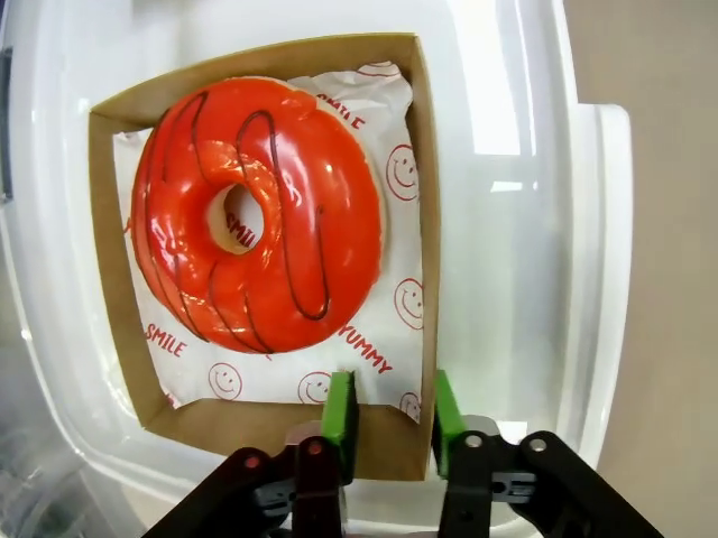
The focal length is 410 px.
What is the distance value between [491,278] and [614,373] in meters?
0.054

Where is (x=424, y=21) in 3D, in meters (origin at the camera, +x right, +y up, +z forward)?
(0.023, 0.088, 0.121)

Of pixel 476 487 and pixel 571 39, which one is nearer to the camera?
pixel 476 487

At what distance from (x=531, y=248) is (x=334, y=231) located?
6.7 cm

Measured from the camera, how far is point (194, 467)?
0.653 ft

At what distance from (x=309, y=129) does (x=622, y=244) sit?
97mm

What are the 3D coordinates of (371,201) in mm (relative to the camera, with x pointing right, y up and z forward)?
(4, 21, 115)

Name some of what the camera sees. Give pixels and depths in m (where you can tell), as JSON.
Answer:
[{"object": "donut", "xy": [258, 213]}, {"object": "dish", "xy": [269, 54], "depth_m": 0.109}]

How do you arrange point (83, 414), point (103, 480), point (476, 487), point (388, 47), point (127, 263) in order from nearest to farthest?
point (476, 487) < point (388, 47) < point (127, 263) < point (83, 414) < point (103, 480)

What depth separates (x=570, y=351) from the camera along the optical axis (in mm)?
120

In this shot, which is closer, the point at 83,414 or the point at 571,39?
the point at 571,39

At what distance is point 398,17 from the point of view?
12.3 cm

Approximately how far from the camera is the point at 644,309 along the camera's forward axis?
130mm

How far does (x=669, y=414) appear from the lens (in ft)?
0.444

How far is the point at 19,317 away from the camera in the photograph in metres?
0.189

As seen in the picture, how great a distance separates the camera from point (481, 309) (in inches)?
5.51

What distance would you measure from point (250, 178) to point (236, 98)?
1.00 inches

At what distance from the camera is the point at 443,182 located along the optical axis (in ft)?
0.438
